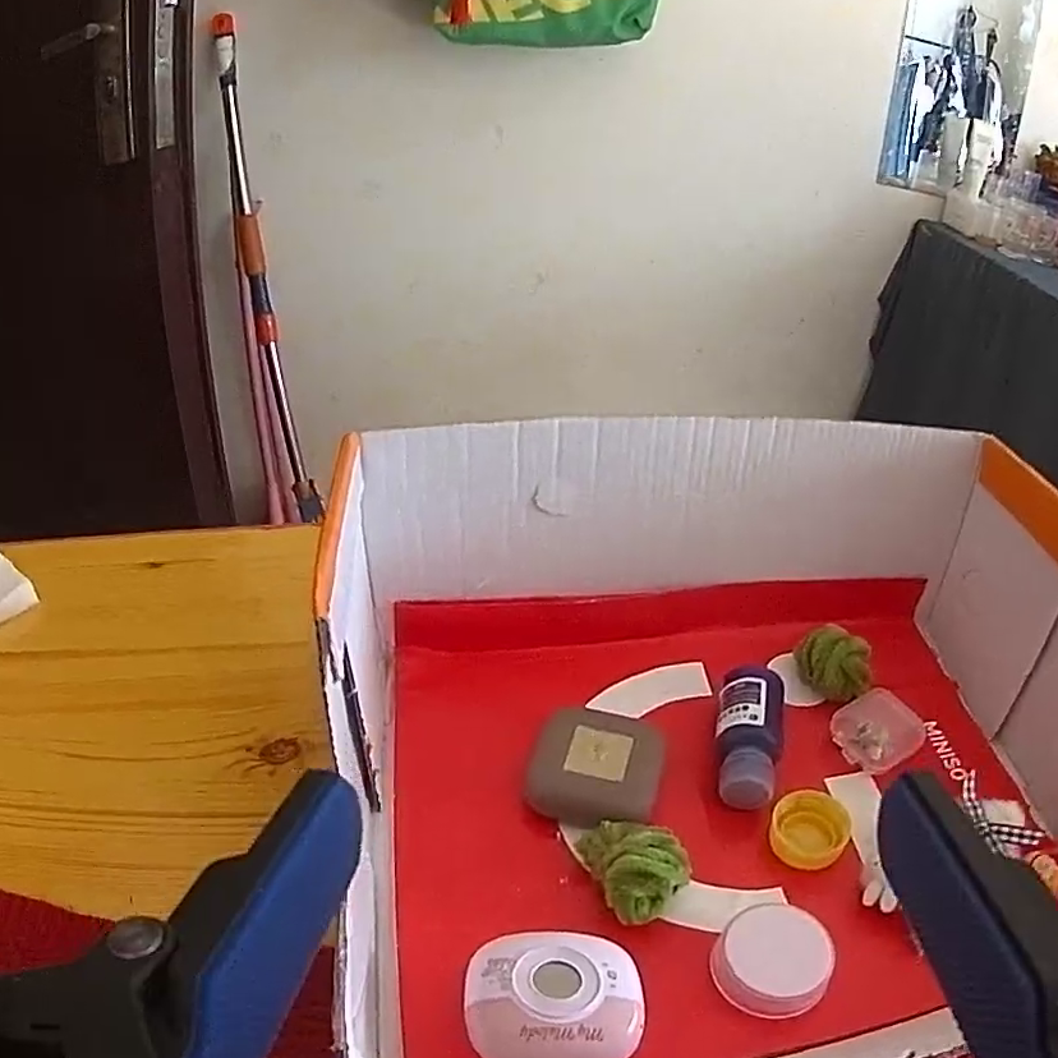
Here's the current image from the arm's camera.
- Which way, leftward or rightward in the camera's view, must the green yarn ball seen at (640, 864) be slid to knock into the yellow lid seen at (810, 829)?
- Rightward
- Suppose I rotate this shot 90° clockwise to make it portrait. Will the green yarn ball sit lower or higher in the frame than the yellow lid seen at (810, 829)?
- Higher
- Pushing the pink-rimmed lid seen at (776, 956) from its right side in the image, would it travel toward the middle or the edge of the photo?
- The middle
